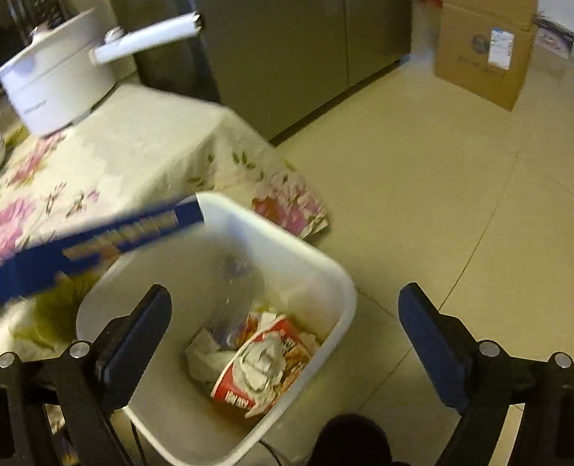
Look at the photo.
- i need the depth for pixel <118, 168>
Answer in a sentence.
- Measured from the camera, pixel <118, 168> is 297 mm away.
- i need the depth for pixel <431, 42>
Answer in a sentence.
- Measured from the camera, pixel <431, 42> is 1085 mm away.
- i need the depth for pixel <198, 112>
Answer in a sentence.
- Measured from the camera, pixel <198, 112> is 335 mm away.
